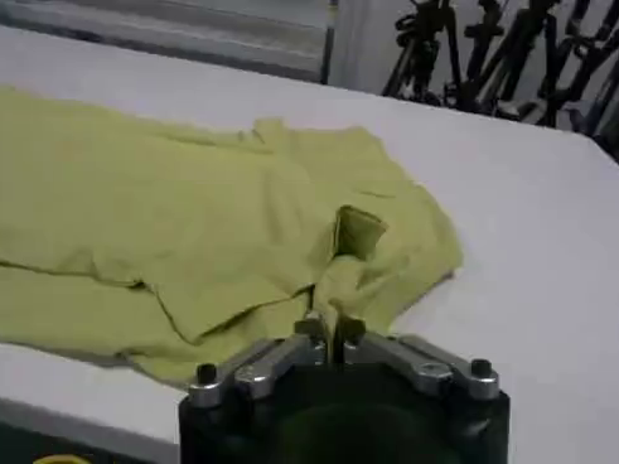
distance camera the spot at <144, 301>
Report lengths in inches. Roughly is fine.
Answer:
about 10 inches
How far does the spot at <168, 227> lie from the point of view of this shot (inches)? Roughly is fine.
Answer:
about 12 inches
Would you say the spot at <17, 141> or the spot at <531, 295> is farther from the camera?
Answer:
the spot at <17, 141>
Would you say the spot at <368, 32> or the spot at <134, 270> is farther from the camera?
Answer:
the spot at <368, 32>
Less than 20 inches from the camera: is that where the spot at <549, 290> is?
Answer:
yes
